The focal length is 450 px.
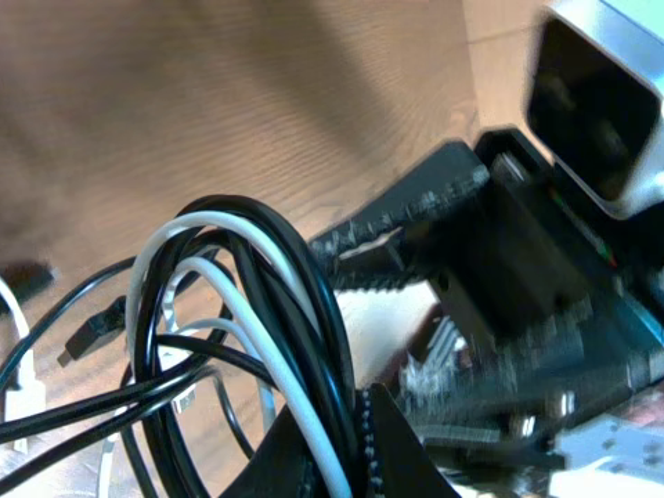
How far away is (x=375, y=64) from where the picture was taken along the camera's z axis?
0.50m

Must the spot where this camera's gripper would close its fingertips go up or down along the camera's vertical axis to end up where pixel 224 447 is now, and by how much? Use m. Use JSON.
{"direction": "down", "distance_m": 0.096}

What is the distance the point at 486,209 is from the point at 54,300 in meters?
0.19

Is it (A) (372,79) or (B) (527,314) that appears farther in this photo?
(A) (372,79)

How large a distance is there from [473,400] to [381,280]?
7.1 cm

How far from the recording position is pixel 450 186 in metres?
0.15

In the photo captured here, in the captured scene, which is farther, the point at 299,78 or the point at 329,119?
the point at 329,119

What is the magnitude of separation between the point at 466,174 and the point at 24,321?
0.642ft

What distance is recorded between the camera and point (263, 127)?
0.34 metres

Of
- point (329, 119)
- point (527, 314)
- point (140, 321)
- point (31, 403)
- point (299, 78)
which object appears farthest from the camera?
point (329, 119)

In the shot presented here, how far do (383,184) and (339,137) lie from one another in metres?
0.10

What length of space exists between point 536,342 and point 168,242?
3.79 inches

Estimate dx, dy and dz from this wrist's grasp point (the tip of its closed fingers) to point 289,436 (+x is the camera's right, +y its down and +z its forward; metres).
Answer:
(-0.008, -0.005, -0.025)

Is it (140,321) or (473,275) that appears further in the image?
(473,275)

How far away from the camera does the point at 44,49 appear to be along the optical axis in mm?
210

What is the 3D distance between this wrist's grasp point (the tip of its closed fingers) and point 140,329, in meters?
0.05

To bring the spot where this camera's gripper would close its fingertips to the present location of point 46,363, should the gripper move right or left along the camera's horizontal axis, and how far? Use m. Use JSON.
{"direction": "left", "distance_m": 0.131}

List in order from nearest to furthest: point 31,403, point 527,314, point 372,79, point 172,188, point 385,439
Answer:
point 385,439 < point 527,314 < point 31,403 < point 172,188 < point 372,79

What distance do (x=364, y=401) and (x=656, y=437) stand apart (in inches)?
14.82

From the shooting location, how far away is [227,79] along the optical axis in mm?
307

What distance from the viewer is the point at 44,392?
0.673 ft

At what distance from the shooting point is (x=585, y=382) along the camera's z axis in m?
0.11

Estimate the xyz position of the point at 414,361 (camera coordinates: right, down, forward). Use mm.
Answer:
(100, 136, 542)

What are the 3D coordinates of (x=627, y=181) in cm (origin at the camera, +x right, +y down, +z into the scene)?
(7.1, -1.6, 10.5)

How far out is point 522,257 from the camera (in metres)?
0.14

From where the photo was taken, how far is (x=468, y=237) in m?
0.17

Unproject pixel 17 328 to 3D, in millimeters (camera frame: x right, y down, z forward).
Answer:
(-137, 35, 197)
